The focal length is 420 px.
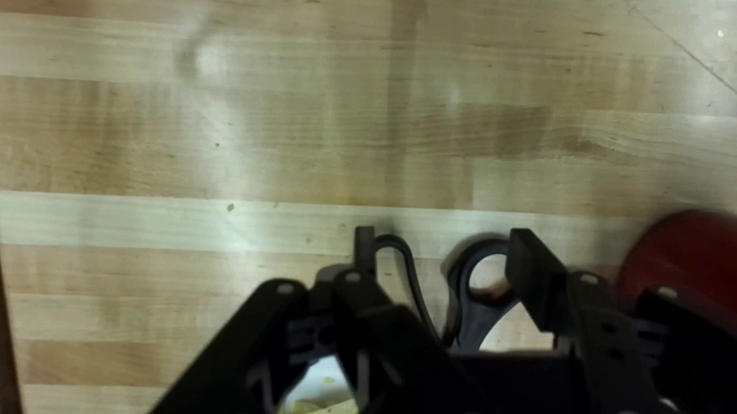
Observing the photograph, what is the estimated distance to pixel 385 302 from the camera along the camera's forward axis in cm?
10.4

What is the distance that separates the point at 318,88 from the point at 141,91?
0.08m

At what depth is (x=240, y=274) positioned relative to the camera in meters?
0.21

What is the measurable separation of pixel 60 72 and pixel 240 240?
0.356ft

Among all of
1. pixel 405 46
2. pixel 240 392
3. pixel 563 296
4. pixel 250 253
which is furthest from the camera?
pixel 250 253

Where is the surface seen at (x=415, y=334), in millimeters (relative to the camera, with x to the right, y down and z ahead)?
(10, 27, 91)

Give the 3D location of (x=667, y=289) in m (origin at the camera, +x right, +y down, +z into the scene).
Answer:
(0.083, 0.023, 0.117)

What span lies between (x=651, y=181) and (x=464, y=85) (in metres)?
0.11

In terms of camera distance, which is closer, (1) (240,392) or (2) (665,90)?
(1) (240,392)

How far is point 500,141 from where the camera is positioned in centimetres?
20.6

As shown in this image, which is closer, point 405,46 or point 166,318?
point 405,46

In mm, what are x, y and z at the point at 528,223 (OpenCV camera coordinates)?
(82, 8, 216)

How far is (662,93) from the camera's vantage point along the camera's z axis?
0.668 ft

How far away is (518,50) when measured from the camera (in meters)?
0.20

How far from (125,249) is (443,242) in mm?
159

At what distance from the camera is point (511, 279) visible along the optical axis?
0.17 metres

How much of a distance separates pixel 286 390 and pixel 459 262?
128 millimetres

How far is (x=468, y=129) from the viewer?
20.3 centimetres

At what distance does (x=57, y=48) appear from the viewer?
0.610ft

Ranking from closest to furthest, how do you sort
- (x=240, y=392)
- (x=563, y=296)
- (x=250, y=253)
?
(x=240, y=392) → (x=563, y=296) → (x=250, y=253)

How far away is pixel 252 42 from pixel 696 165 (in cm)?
22.5

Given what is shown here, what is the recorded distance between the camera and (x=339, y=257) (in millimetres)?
216
